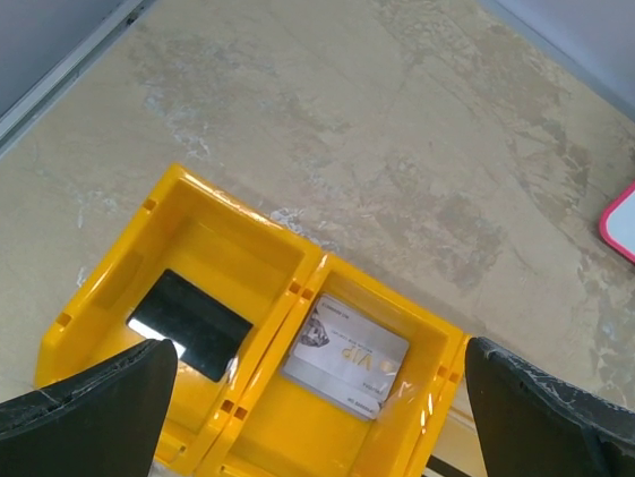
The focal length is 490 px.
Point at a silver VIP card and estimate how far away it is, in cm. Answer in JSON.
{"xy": [345, 356], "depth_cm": 39.4}
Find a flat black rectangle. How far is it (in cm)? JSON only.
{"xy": [190, 322], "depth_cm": 38.2}
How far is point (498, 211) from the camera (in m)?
0.483
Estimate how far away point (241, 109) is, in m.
0.437
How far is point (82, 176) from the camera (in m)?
0.390
